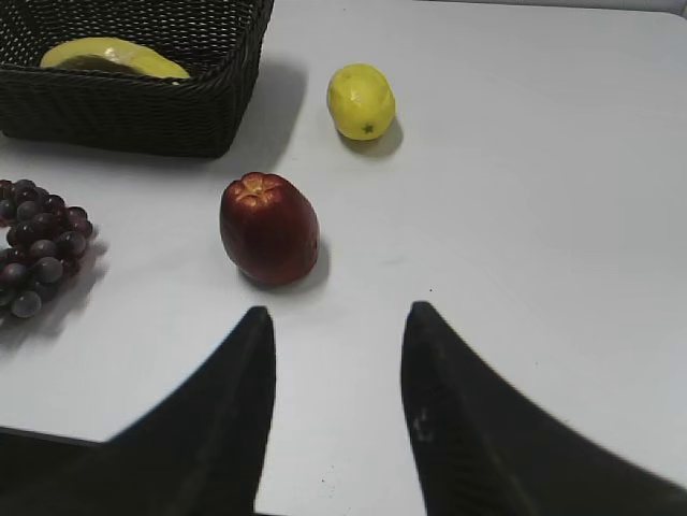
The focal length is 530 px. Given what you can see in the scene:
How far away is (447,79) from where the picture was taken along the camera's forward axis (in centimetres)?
55.6

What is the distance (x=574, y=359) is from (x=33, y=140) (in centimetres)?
54.2

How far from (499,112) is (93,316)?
403 millimetres

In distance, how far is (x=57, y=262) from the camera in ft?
1.32

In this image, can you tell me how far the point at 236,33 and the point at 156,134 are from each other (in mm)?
170

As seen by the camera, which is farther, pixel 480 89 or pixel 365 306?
pixel 480 89

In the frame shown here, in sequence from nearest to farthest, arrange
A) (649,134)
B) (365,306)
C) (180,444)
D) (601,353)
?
(180,444)
(601,353)
(365,306)
(649,134)

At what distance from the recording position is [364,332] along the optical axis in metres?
0.38

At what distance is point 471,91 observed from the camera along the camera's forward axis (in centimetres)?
53.8

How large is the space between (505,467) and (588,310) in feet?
1.11

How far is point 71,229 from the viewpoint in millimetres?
425

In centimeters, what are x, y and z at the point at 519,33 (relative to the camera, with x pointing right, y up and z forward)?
(19.4, 22.9, 59.5)

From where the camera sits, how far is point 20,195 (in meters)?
0.42

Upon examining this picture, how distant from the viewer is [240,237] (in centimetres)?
36.7

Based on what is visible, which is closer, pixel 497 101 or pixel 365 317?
pixel 365 317

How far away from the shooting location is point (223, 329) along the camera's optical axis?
394 mm

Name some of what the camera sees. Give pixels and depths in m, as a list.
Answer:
- red apple (269, 228): 0.360 m
- lemon (362, 102): 0.468 m

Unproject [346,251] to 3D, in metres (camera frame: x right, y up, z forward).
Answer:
(0.000, -0.010, 0.427)
